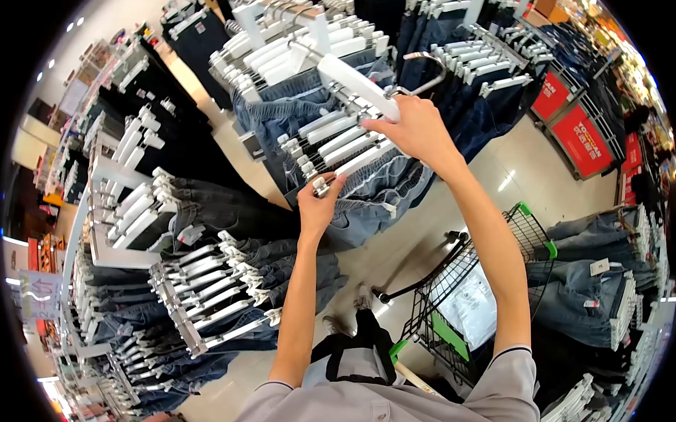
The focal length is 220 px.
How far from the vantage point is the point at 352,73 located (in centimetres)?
25.2

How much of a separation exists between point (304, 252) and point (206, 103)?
2.301 m

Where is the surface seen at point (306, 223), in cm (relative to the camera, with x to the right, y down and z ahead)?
(-6.0, 2.4, 42.3)

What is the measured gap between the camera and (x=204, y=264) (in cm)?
41.7

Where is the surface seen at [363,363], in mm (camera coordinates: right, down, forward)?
(66, 405, 490)

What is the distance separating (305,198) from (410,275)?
1.228 m

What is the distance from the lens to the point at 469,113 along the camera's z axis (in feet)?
1.854

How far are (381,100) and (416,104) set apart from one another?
48mm

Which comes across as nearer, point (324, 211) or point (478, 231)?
point (478, 231)

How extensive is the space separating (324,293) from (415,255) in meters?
1.030

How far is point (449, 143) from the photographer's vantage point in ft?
0.827

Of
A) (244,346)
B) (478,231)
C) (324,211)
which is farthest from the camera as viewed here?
(244,346)

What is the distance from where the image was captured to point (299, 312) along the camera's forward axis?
0.385 meters

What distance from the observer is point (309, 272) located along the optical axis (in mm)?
415

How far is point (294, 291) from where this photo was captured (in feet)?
1.318

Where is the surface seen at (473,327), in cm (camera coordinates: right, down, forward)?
(65.4, 55.3, 82.1)

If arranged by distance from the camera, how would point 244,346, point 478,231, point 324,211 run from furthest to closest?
1. point 244,346
2. point 324,211
3. point 478,231

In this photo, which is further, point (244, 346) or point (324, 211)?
point (244, 346)

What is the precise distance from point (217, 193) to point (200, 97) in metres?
2.214

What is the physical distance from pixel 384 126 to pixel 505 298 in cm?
31.1

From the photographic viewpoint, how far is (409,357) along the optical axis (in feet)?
4.019

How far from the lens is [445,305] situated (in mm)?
929
